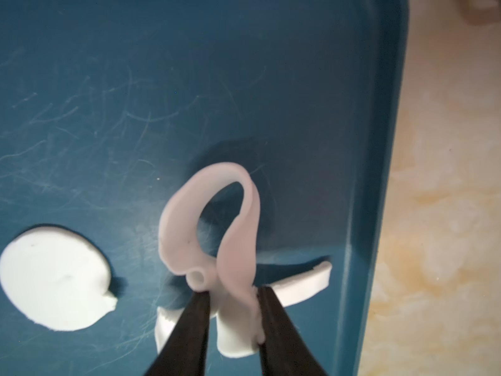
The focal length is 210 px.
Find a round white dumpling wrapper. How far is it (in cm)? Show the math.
Position in the image: (54, 269)
Edge pixels: (25, 232), (89, 325)
Span in pixels = √((89 - 25)² + (325 - 232)²) = 113 px
Physical span ≈ 6.4 cm
Depth = focal length × physical span / span in pixels = 210 × 6.4 / 113 = 11.9 cm
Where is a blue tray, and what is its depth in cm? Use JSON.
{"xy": [87, 99], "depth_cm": 10.0}
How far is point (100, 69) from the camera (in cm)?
9.6
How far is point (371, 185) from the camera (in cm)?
10.7
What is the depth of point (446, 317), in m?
0.138
